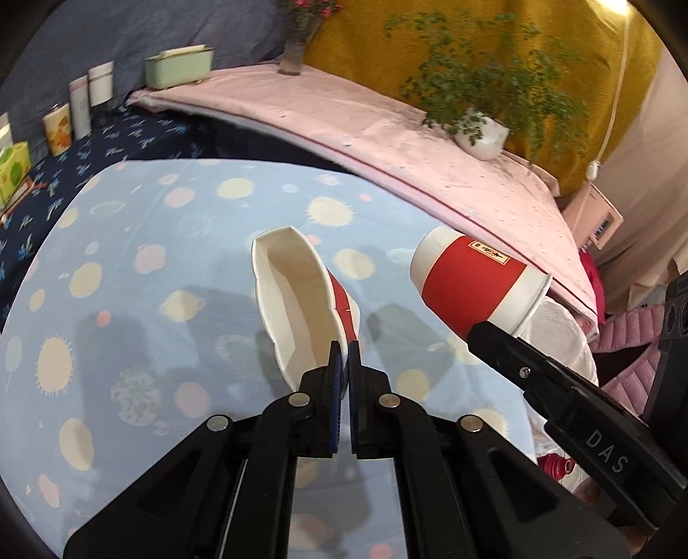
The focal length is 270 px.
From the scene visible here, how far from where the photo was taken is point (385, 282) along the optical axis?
300 mm

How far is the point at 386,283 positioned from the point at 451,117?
1.924ft

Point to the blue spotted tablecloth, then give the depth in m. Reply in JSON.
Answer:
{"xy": [128, 267], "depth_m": 0.218}

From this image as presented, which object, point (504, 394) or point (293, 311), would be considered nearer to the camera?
point (293, 311)

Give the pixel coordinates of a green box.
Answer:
(178, 66)

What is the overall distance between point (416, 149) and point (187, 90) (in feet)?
2.00

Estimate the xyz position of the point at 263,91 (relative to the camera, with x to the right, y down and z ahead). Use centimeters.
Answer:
(-21.9, -50.5, 55.9)

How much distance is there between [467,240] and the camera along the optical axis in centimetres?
15.4

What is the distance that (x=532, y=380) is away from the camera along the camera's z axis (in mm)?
83

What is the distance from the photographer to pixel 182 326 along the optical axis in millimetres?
203

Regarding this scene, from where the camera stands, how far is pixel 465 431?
0.197ft

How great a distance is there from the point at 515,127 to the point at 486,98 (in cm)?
12.7

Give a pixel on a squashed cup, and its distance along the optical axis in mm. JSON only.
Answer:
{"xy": [297, 301], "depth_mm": 143}

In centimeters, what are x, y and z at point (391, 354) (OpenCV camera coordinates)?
(4.5, 7.3, 24.5)

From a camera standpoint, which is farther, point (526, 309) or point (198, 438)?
point (526, 309)

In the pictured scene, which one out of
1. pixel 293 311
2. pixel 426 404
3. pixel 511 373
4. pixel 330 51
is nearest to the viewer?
pixel 511 373

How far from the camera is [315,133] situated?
0.42 m

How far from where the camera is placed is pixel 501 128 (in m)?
0.57

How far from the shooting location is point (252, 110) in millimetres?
429

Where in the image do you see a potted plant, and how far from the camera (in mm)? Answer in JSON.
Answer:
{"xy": [481, 133], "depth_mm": 587}

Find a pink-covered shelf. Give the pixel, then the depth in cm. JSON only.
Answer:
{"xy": [387, 128], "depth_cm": 56.0}

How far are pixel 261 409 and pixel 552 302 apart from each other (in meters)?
0.47
